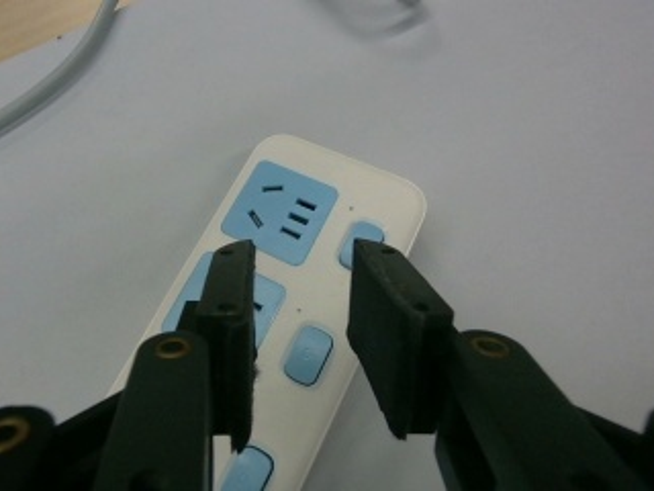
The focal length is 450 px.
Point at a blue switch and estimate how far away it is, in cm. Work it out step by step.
Pixel: (313, 342)
Edge pixels: (296, 381), (319, 331)
Size in the image = sqrt((319 - 296)^2 + (381 - 331)^2) = 55 px
Actual size: about 1.8 cm
Depth = focal length * actual size / size in the image = 450 * 1.8 / 55 = 14.7 cm
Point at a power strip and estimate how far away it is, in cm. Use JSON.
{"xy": [311, 199], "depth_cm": 16.6}
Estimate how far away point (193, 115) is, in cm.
22.5
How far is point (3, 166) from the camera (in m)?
0.229
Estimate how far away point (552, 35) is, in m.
0.218
